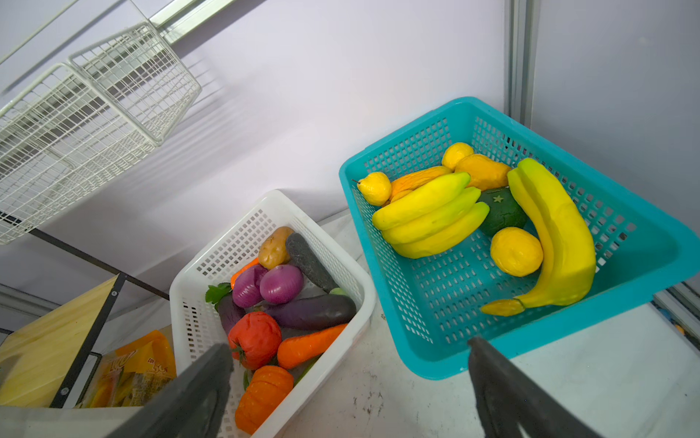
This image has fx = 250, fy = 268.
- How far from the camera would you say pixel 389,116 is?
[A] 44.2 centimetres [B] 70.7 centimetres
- [A] 44.2 centimetres
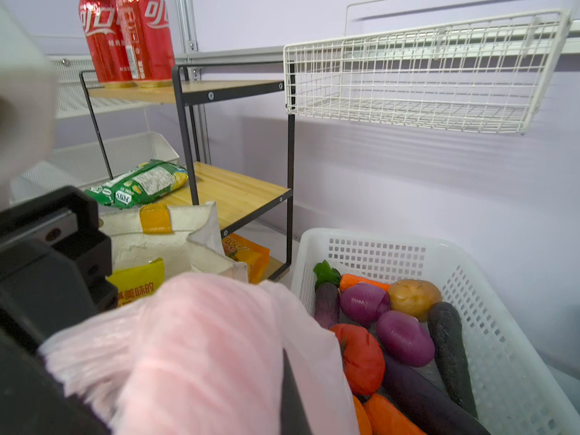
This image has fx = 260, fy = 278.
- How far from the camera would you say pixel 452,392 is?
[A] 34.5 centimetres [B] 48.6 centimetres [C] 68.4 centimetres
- [A] 34.5 centimetres
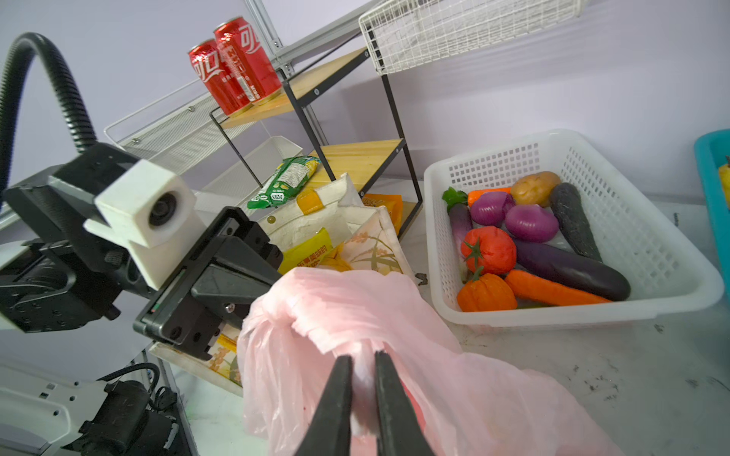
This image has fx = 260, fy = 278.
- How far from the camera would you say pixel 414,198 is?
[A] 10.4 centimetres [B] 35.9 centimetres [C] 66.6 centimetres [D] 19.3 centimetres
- [C] 66.6 centimetres
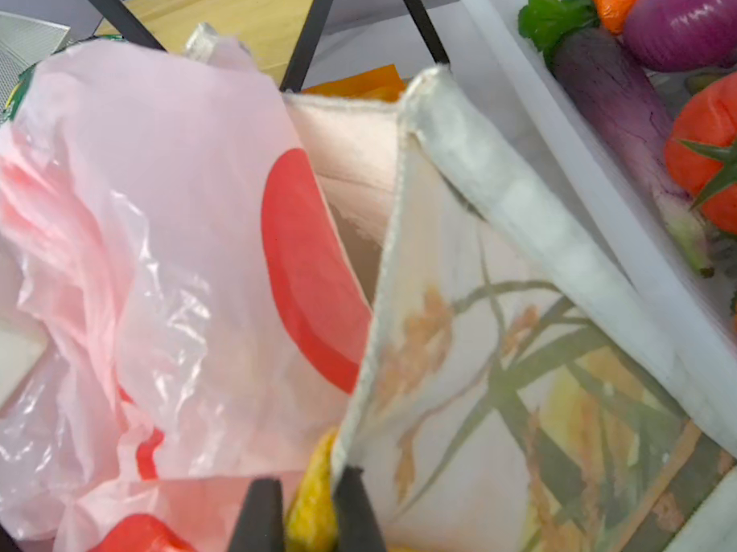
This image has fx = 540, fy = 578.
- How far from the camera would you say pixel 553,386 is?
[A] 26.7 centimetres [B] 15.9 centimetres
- [B] 15.9 centimetres
